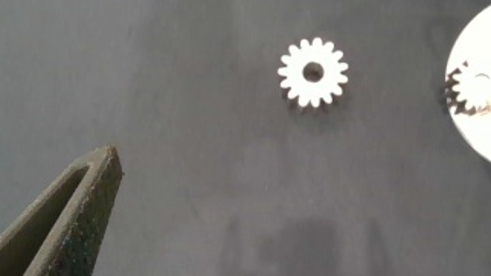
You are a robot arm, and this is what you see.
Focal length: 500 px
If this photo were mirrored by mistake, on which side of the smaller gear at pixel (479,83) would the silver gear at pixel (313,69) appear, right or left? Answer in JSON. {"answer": "right"}
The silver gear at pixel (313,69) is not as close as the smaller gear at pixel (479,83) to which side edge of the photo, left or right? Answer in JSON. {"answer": "right"}
